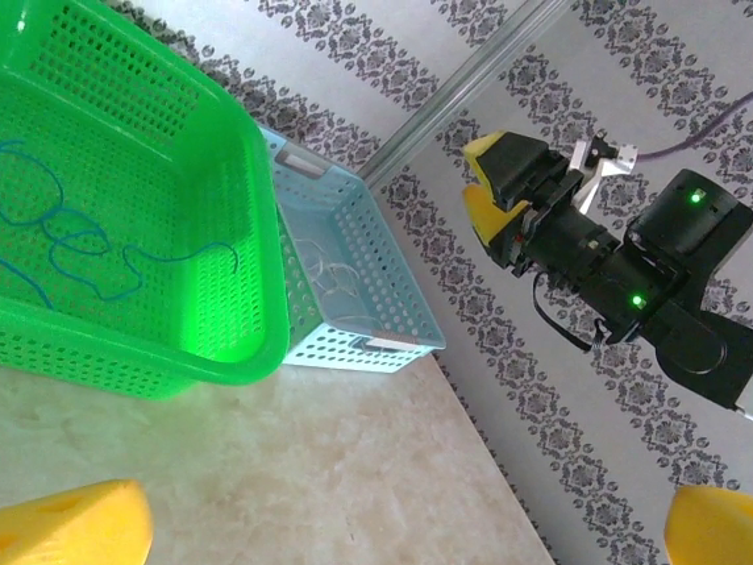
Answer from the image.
does the gripper need to shift right to line up with the green basket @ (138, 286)
Format: JSON
Answer:
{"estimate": false}
Distance from the jaw tips to the green basket along the approach axis? I need it in millimetres. Format: JSON
Answer:
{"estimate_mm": 328}
